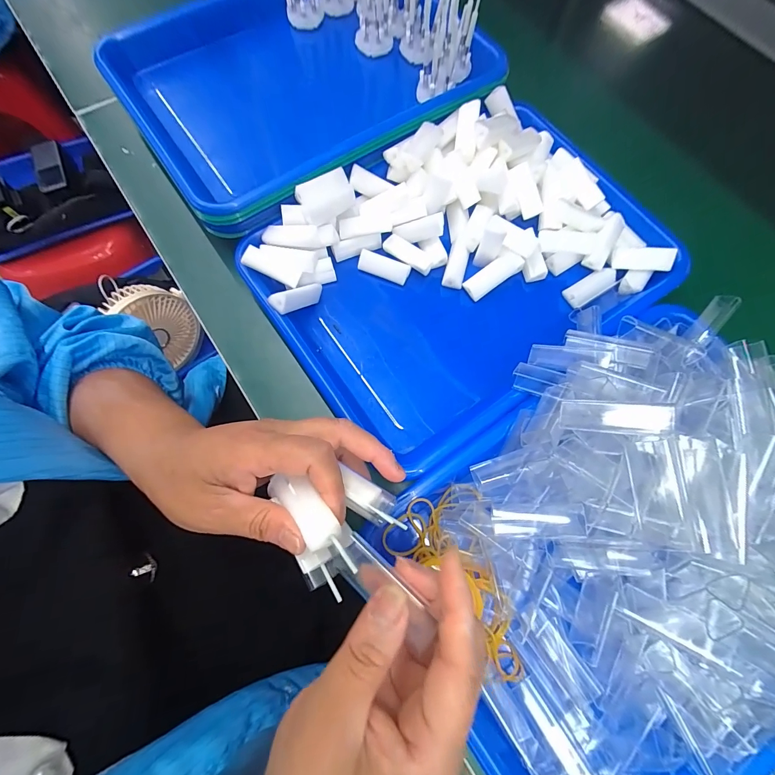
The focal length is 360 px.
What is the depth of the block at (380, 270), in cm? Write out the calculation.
Edge pixels: (359, 258), (408, 276)
True span ≈ 4.8 cm
Apparent span = √((408 − 359)² + (276 − 258)²) = 52 px
Distance = focal length × true span / apparent span = 360 × 4.8 / 52 = 33.2 cm
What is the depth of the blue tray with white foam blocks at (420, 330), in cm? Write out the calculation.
Edge pixels: (309, 380), (595, 164)
True span ≈ 31.7 cm
Apparent span = √((595 − 309)² + (380 − 164)²) = 358 px
Distance = focal length × true span / apparent span = 360 × 31.7 / 358 = 31.9 cm
